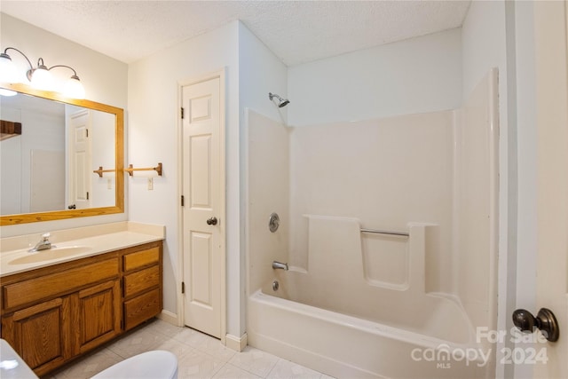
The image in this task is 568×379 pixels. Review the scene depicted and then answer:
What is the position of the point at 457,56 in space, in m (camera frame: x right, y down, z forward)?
(1.36, -1.05, 1.72)

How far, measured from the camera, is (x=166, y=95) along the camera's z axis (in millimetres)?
1994

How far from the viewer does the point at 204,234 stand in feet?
5.96

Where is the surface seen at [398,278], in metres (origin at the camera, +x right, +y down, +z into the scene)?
(0.98, 0.76, 1.86)

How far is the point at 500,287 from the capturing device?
104cm

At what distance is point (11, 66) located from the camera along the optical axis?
4.88ft

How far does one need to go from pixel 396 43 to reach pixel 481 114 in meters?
1.09

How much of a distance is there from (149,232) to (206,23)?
6.12 feet

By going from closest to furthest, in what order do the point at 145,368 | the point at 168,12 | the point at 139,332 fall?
the point at 145,368 → the point at 168,12 → the point at 139,332

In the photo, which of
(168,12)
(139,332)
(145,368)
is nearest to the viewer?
(145,368)

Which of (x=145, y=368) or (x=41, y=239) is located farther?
(x=41, y=239)

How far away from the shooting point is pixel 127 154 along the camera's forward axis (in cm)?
224

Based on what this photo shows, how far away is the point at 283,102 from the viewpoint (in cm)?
196

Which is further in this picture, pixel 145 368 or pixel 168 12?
pixel 168 12

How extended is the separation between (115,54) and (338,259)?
9.39 ft

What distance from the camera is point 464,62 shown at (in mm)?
1636

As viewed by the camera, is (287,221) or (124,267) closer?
(124,267)

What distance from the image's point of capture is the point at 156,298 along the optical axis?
198 centimetres

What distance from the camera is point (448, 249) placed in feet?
5.69

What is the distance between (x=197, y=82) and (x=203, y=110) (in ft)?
0.81

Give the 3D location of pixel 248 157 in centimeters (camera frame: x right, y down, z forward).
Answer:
(-28, -25, 170)

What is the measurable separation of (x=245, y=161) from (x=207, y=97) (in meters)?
0.63

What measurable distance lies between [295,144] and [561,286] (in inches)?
79.0
